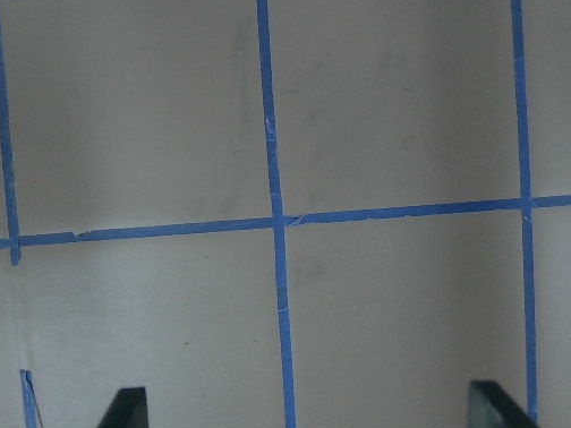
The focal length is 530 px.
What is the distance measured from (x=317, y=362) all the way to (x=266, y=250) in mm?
119

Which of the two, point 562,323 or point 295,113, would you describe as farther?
point 562,323

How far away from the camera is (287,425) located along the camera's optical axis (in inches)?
20.13

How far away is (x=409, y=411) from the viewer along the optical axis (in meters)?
0.519

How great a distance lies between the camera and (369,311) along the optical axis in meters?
0.508

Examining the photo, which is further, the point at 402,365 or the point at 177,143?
the point at 402,365

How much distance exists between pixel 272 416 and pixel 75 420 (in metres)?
0.187

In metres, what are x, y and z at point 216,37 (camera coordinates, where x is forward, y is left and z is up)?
(0.477, 0.063, 0.161)

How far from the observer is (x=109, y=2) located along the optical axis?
468mm

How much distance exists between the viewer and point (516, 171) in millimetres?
508

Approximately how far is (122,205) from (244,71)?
0.548ft

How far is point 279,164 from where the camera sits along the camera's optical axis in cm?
49.1

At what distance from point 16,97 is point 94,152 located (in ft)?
0.280

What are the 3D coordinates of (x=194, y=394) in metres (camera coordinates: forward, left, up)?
(0.502, 0.087, -0.173)

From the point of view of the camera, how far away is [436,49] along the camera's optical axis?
49.3cm

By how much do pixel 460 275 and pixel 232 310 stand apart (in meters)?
0.220

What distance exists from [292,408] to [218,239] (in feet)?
0.587

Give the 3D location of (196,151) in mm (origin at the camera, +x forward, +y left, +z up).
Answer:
(484, 82, 58)

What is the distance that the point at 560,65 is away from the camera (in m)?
0.503

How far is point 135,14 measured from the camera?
0.470 meters
